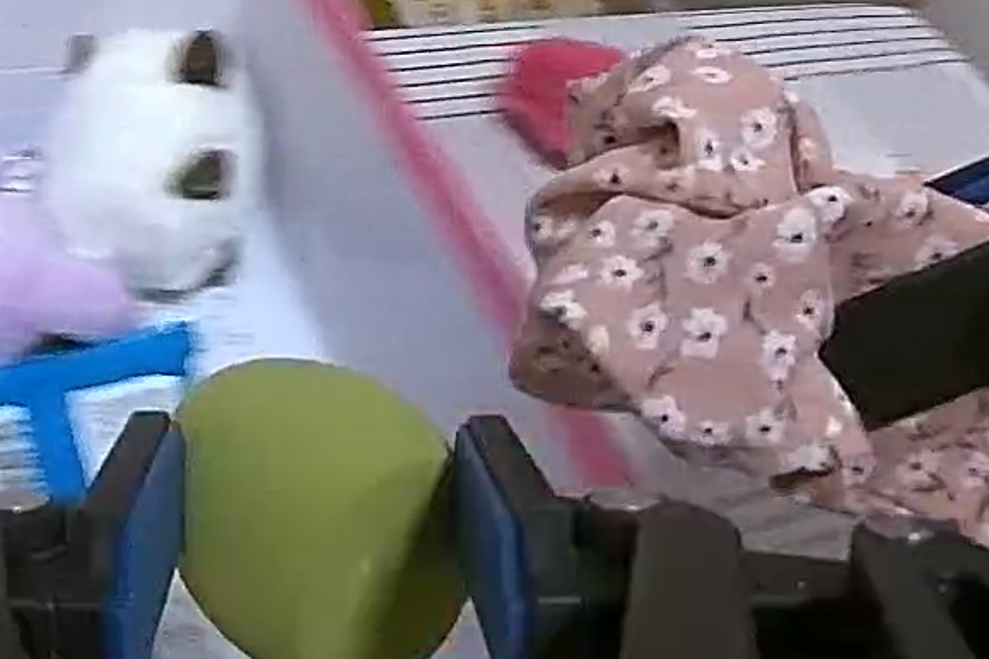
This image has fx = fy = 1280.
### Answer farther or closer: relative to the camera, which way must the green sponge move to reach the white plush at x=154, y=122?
farther

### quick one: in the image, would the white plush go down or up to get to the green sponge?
down

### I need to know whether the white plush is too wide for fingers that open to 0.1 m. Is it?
no

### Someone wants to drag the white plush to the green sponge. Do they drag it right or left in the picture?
right

